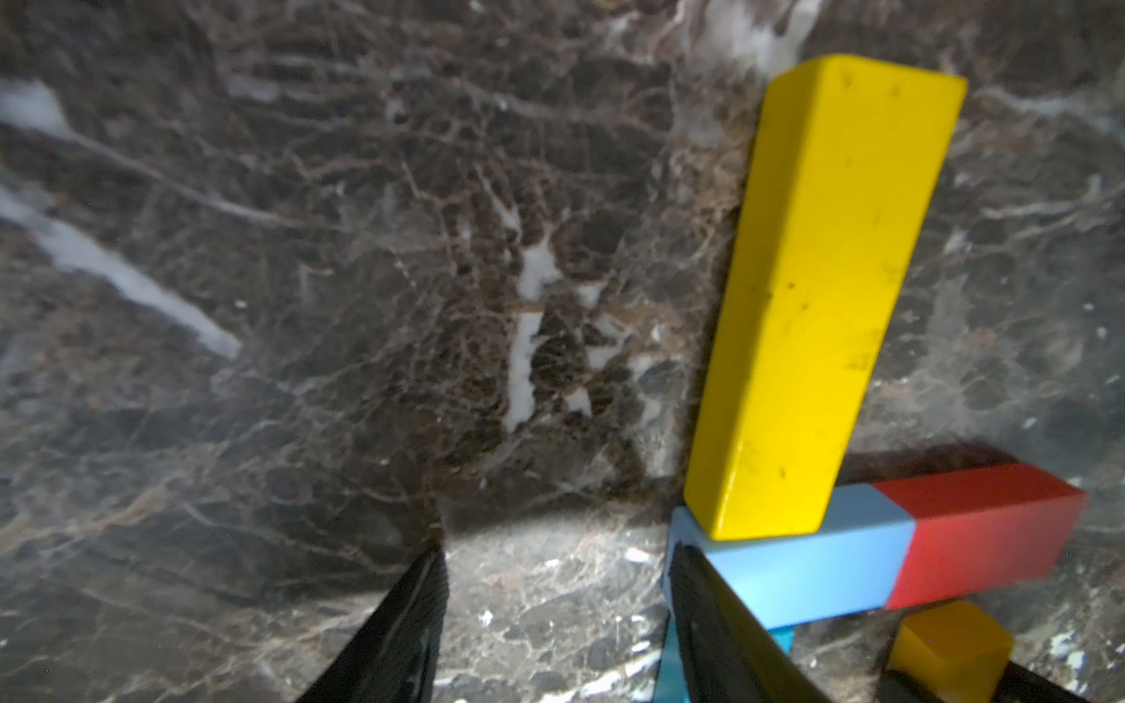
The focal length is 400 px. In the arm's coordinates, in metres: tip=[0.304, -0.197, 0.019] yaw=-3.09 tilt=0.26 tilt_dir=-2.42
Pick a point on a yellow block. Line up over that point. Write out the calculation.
Yellow block: at (857, 118)
Spot straight below the gripper: (550, 551)
Error right in the picture ~ 0.050 m
Error up in the picture ~ 0.090 m
Picture right, in the arm's axes = (cos(yaw), sin(yaw)) = (cos(-3.09), sin(-3.09)) = (-0.999, -0.052)
Picture up, in the arm's axes = (-sin(yaw), cos(yaw)) = (0.052, -0.999)
Move = error right * picture right + error up * picture up = 0.050 * (-0.999, -0.052) + 0.090 * (0.052, -0.999) = (-0.045, -0.093) m
Target = tip + move = (0.304, -0.197) + (-0.045, -0.093) = (0.259, -0.290) m
Distance to move = sqrt((-0.045)**2 + (-0.093)**2) = 0.103 m
Already lined up (within 0.02 m)? 0.103 >= 0.02, so no
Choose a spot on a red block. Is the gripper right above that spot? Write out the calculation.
Red block: at (998, 516)
Spot straight below the gripper: (550, 551)
Error right in the picture ~ 0.117 m
Error up in the picture ~ 0.003 m
Picture right, in the arm's axes = (cos(yaw), sin(yaw)) = (cos(-3.09), sin(-3.09)) = (-0.999, -0.052)
Picture up, in the arm's axes = (-sin(yaw), cos(yaw)) = (0.052, -0.999)
Move = error right * picture right + error up * picture up = 0.117 * (-0.999, -0.052) + 0.003 * (0.052, -0.999) = (-0.117, -0.009) m
Target = tip + move = (0.304, -0.197) + (-0.117, -0.009) = (0.187, -0.206) m
Distance to move = sqrt((-0.117)**2 + (-0.009)**2) = 0.117 m
Lined up (within 0.02 m)? 0.117 >= 0.02, so no
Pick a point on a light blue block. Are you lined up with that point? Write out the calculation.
Light blue block: at (826, 574)
Spot straight below the gripper: (550, 551)
Error right in the picture ~ 0.067 m
Error up in the picture ~ -0.005 m
Picture right, in the arm's axes = (cos(yaw), sin(yaw)) = (cos(-3.09), sin(-3.09)) = (-0.999, -0.052)
Picture up, in the arm's axes = (-sin(yaw), cos(yaw)) = (0.052, -0.999)
Move = error right * picture right + error up * picture up = 0.067 * (-0.999, -0.052) + (-0.005) * (0.052, -0.999) = (-0.067, 0.002) m
Target = tip + move = (0.304, -0.197) + (-0.067, 0.002) = (0.237, -0.195) m
Distance to move = sqrt((-0.067)**2 + 0.002**2) = 0.067 m
Lined up (within 0.02 m)? 0.067 >= 0.02, so no
